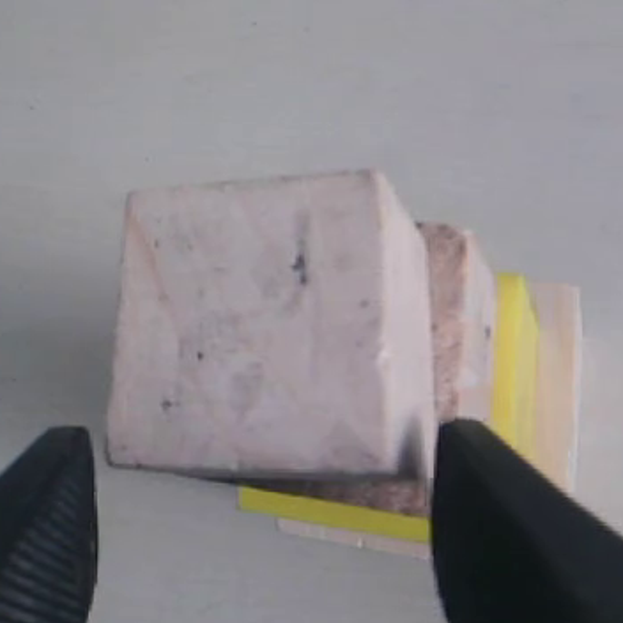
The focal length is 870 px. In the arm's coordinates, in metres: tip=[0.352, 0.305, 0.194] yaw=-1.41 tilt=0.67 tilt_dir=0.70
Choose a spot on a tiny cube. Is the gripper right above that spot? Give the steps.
Tiny cube: at (266, 323)
Going straight down, the gripper lands at: (264, 488)
Gap right in the image ≈ 0.002 m
Gap up in the image ≈ 0.022 m
Image right, in the arm's axes = (cos(yaw), sin(yaw)) = (cos(-1.41), sin(-1.41)) = (0.160, -0.987)
Image up, in the arm's axes = (-sin(yaw), cos(yaw)) = (0.987, 0.160)
Move = gap right · image right + gap up · image up = 0.002 · (0.160, -0.987) + 0.022 · (0.987, 0.160) = (0.022, 0.002) m
Goal = tip + move = (0.352, 0.305) + (0.022, 0.002) = (0.374, 0.307) m
Length of the move = √(0.022² + 0.002²) = 0.022 m
Lined up (within 0.02 m)? 0.022 ≥ 0.02, so no
